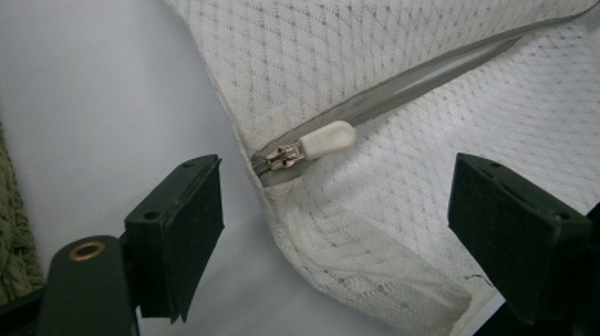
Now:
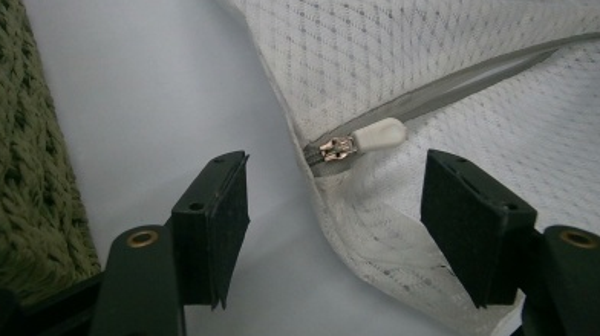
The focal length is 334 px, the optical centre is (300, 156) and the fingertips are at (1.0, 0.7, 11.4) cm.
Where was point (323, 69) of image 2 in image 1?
[268, 75]
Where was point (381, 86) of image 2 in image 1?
[331, 88]
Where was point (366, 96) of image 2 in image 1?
[315, 100]
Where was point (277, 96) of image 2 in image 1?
[223, 106]
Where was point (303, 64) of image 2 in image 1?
[248, 71]
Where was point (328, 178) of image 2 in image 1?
[276, 188]
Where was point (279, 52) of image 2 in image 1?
[223, 60]
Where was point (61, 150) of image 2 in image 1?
[4, 175]
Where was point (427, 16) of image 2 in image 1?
[377, 12]
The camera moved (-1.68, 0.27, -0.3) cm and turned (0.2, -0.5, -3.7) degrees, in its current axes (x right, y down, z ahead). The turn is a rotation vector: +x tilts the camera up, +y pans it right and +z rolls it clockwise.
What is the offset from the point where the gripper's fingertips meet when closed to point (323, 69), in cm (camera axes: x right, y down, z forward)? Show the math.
In image 1: (268, 75)
Lens distortion: small
Without the rotation = (268, 75) rotated by (-0.2, 0.5, 3.7) degrees = (276, 74)
Parallax in x = 276 - 323 = -47 px
Pixels from centre = 276 - 300 = -24 px
Depth = (focal length · move right - pixels from centre · move ahead) / parallax = (334 · (-1.68) - (-24) · (-0.3)) / (-47) = (-561.12 - 7.2) / (-47) = -568.32 / (-47) = 12.1 cm
Right of the camera = (x - centre x) · depth / focal length = (323 - 300) · 12.1 / 334 = 0.8 cm
Down from the camera = (y - centre y) · depth / focal length = (69 - 156) · 12.1 / 334 = -3.2 cm
Offset = (right, down, depth) - fingertips = (0.8, -3.2, 12.1) - (1.0, 0.7, 11.4) = (-0.2, -3.9, 0.7) cm
Is that point where the fingertips would close? no
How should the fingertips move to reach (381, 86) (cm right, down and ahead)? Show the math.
In image 1: (331, 88)
Lens distortion: small
Without the rotation = (331, 88) rotated by (-0.2, 0.5, 3.7) degrees = (338, 91)
Parallax in x = 338 - 381 = -43 px
Pixels from centre = 338 - 300 = 38 px
Depth = (focal length · move right - pixels from centre · move ahead) / parallax = (334 · (-1.68) - 38 · (-0.3)) / (-43) = (-561.12 - (-11.4)) / (-43) = -549.72 / (-43) = 12.8 cm
Right of the camera = (x - centre x) · depth / focal length = (381 - 300) · 12.8 / 334 = 3.1 cm
Down from the camera = (y - centre y) · depth / focal length = (86 - 156) · 12.8 / 334 = -2.7 cm
Offset = (right, down, depth) - fingertips = (3.1, -2.7, 12.8) - (1.0, 0.7, 11.4) = (2.1, -3.4, 1.4) cm
Is that point where the fingertips would close? no
